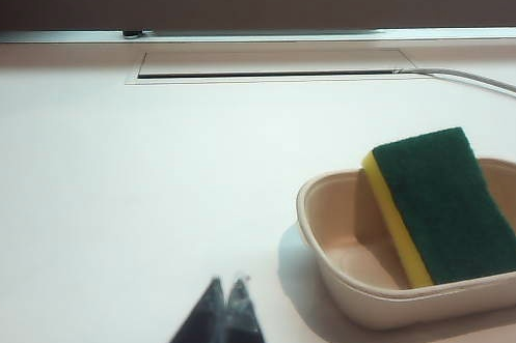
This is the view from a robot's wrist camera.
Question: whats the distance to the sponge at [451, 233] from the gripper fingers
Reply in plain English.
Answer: That's about 226 mm.

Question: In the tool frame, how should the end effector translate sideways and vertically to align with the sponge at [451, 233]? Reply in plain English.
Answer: The gripper should go 114 mm right and 124 mm down.

